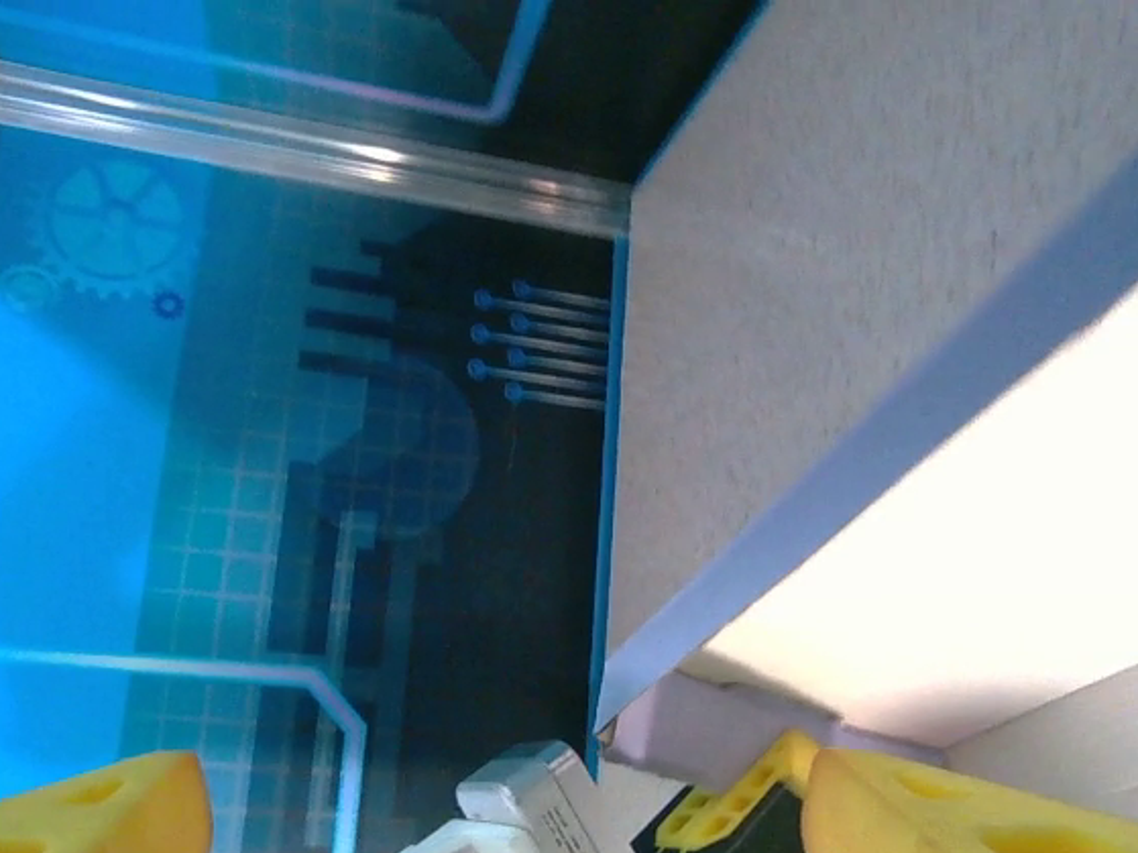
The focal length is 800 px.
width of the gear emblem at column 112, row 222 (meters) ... 0.13
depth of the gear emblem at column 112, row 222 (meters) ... 0.74
